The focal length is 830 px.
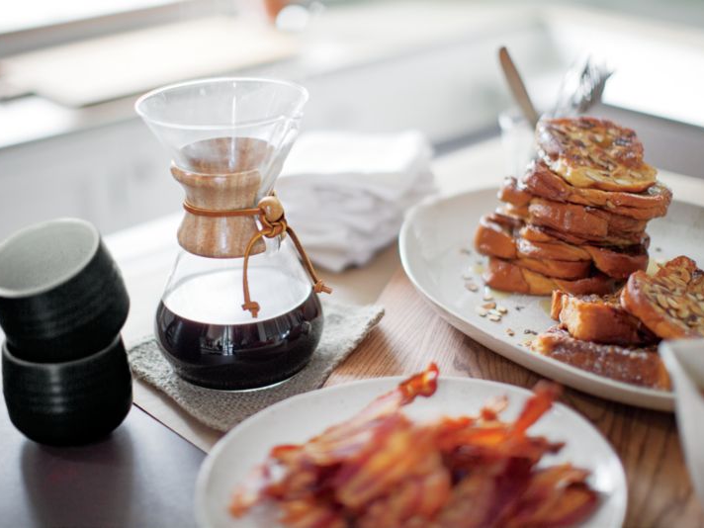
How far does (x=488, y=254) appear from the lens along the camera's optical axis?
1.25 m

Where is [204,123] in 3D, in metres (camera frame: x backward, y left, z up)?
(-0.99, 0.18, 0.17)

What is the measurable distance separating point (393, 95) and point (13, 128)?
4.35 ft

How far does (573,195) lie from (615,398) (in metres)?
0.34

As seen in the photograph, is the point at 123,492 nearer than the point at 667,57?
Yes

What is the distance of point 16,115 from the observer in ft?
7.19

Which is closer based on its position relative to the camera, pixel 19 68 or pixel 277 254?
pixel 277 254

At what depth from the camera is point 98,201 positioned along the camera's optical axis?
2.28 metres

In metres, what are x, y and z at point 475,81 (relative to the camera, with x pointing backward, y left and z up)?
(-3.24, -0.48, 0.71)

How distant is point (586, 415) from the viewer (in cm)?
92

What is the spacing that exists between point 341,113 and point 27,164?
3.55 feet

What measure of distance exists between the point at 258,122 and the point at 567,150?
518mm

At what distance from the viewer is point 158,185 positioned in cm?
239

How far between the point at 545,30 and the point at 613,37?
0.40 m

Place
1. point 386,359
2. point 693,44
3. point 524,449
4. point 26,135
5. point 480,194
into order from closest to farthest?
point 524,449
point 386,359
point 480,194
point 26,135
point 693,44

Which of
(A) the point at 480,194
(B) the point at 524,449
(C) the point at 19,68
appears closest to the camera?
(B) the point at 524,449

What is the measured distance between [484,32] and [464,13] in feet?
0.88

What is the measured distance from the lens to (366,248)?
4.38 feet

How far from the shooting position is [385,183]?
138 centimetres

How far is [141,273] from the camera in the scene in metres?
1.30

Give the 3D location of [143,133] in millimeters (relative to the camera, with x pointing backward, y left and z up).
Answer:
(-2237, 562, 351)

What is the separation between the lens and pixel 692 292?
1.02 m

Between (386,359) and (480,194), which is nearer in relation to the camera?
(386,359)
